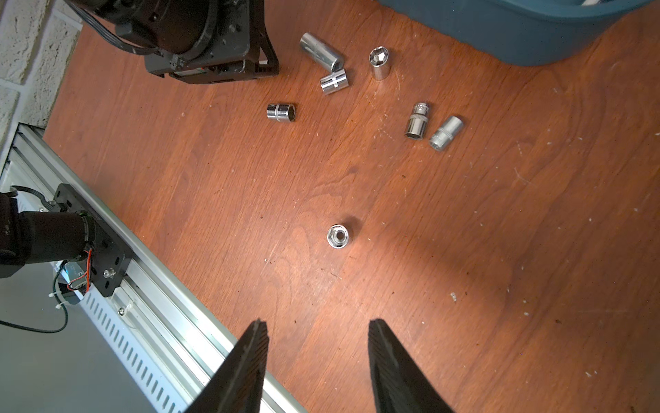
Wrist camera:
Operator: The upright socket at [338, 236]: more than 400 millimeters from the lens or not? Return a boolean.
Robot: False
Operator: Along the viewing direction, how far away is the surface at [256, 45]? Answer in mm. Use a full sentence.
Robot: Looking through the camera, the surface at [256, 45] is about 173 millimeters away.
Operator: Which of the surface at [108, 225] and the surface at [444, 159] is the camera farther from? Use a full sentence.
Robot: Of the surface at [108, 225] and the surface at [444, 159], the more distant from the viewpoint is the surface at [108, 225].
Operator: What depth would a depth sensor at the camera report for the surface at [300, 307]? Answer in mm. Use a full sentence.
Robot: In camera coordinates, the surface at [300, 307] has a depth of 224 millimeters.
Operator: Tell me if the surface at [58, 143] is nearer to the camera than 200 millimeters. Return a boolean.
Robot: False
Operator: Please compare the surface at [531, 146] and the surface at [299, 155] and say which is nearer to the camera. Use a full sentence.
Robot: Of the surface at [531, 146] and the surface at [299, 155], the lower depth value goes to the surface at [531, 146].
